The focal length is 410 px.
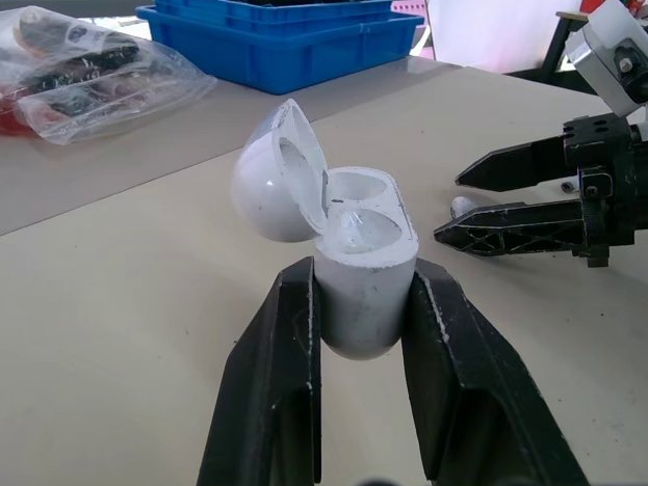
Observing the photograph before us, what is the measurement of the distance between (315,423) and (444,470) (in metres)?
0.025

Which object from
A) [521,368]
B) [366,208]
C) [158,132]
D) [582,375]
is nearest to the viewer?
[521,368]

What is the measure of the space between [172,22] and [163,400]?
0.469 m

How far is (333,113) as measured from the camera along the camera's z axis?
1.346 feet

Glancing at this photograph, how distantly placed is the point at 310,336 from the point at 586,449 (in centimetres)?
12.9

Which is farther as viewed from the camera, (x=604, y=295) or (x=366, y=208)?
(x=604, y=295)

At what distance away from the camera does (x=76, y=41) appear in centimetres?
34.9

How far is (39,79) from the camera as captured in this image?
303 mm

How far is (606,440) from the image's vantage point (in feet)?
0.458

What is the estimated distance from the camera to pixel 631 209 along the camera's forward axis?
18.6 centimetres

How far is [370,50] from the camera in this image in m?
0.562

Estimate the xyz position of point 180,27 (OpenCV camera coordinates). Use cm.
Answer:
(-16.7, -25.1, 47.1)

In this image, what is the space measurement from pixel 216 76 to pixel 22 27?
0.612 feet

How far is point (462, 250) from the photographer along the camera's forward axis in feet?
0.736

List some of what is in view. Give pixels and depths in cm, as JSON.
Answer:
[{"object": "earbud case", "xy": [364, 275], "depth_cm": 7.2}]

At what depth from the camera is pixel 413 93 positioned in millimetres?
496

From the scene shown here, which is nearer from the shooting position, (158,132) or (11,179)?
(11,179)

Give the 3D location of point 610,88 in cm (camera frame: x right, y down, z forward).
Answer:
(13.2, -7.2, 18.6)
